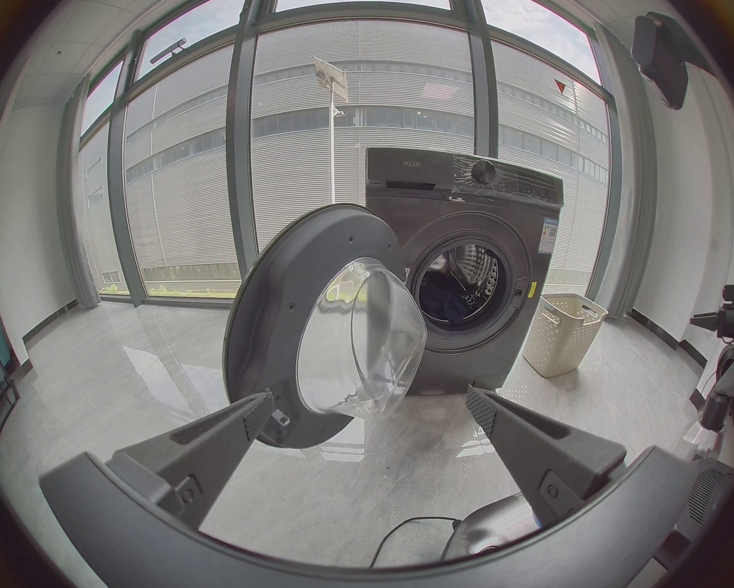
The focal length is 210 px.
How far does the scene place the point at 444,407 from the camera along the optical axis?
708mm

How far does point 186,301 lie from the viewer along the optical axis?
55.19 inches

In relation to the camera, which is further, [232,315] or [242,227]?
[242,227]

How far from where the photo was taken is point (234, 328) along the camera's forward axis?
0.610 feet

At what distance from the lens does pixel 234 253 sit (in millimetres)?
1287

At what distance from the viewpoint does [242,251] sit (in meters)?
1.14

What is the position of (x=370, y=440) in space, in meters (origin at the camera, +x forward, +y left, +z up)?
(0.598, -0.012, -0.484)

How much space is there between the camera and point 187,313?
1.30m

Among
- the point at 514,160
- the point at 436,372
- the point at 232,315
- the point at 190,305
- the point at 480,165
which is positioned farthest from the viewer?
the point at 190,305

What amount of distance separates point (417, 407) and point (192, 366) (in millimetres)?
1086

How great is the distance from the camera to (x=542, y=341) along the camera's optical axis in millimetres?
785

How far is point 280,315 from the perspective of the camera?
0.21 m

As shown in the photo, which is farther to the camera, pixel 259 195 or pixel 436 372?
pixel 259 195

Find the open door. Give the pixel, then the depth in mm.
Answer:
(319, 319), 261 mm

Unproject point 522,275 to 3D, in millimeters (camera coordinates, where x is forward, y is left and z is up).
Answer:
(540, -476, 56)

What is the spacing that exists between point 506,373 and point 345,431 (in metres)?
0.65

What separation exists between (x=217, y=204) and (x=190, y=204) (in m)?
0.27

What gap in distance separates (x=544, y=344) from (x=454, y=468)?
70.0 cm
